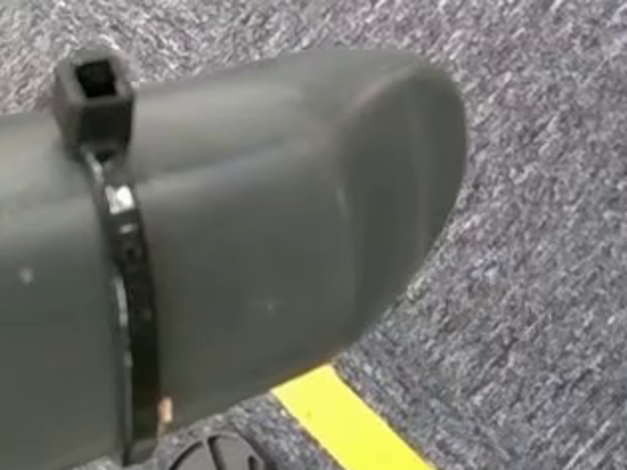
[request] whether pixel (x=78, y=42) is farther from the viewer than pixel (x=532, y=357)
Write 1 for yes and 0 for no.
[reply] 1
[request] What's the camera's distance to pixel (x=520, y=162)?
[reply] 0.634 metres.
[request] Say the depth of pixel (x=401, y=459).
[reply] 0.618 metres.
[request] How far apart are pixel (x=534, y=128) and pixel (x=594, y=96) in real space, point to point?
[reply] 0.043 metres.
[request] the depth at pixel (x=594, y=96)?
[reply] 0.627 metres.
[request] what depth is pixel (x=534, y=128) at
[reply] 0.635 metres.
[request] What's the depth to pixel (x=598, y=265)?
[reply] 0.605 metres.
